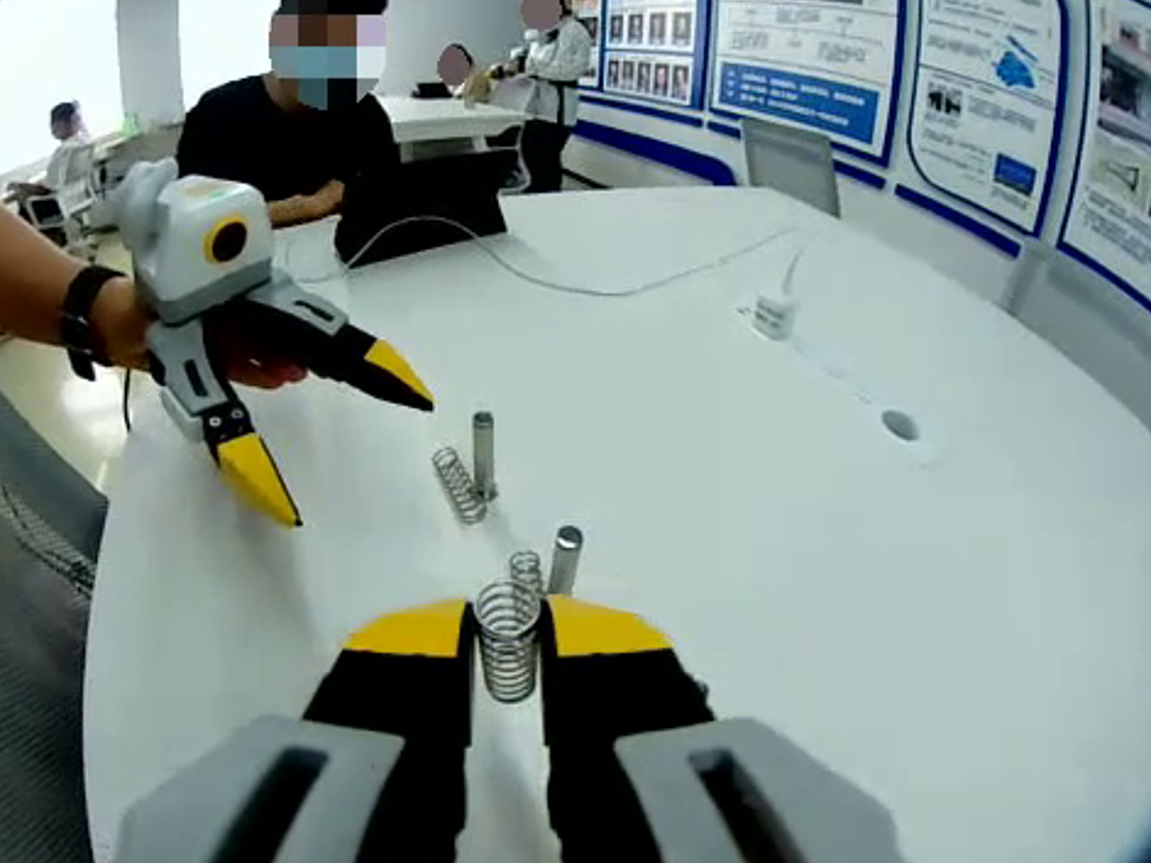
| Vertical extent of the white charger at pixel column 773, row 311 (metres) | 0.042 |
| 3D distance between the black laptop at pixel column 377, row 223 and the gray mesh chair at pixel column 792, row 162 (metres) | 1.394 |
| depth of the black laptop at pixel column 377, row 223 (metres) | 0.594 |
